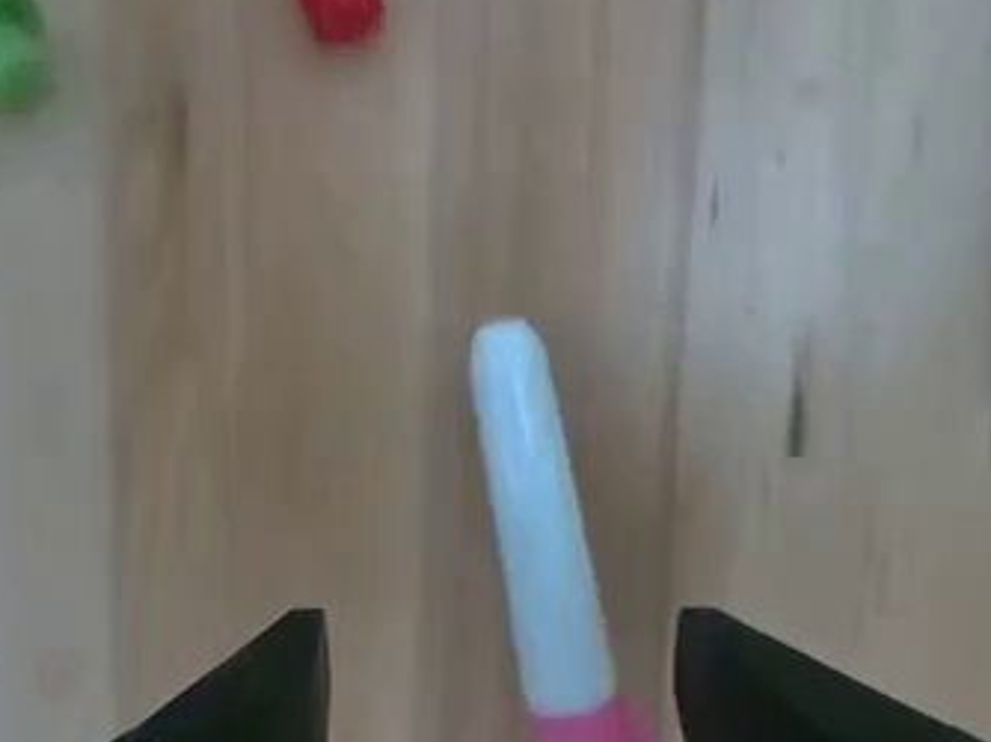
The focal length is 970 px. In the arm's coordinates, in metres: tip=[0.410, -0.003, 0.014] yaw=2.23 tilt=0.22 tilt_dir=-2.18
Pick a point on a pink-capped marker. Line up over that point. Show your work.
Pink-capped marker: at (553, 648)
Spot straight below the gripper: (498, 603)
Gap right in the picture: about 0.007 m
Gap up in the picture: about -0.006 m
Picture right, in the arm's axes = (cos(yaw), sin(yaw)) = (cos(2.23), sin(2.23)) = (-0.612, 0.790)
Picture up, in the arm's axes = (-sin(yaw), cos(yaw)) = (-0.790, -0.612)
Move = gap right * picture right + gap up * picture up = 0.007 * (-0.612, 0.790) + (-0.006) * (-0.790, -0.612) = (0.000, 0.009) m
Target = tip + move = (0.410, -0.003) + (0.000, 0.009) = (0.410, 0.006) m
Length of the move = sqrt(0.000^2 + 0.009^2) = 0.009 m
Lined up before moving (within 0.02 m)? 0.009 < 0.02, so yes
